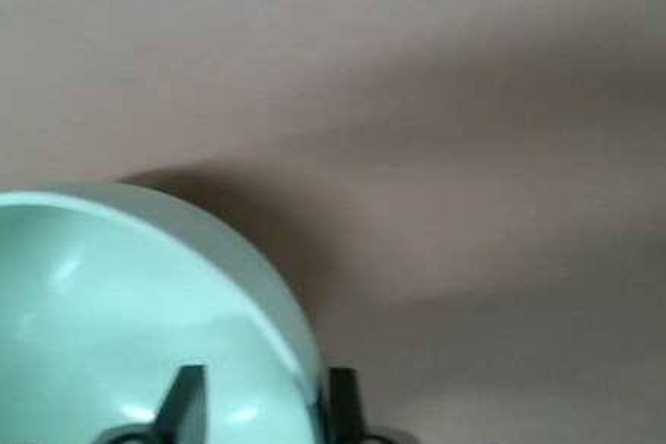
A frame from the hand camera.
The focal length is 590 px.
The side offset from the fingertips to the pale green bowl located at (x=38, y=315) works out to 7.6 cm to the left.
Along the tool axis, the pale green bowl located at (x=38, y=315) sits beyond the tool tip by 2.8 cm.
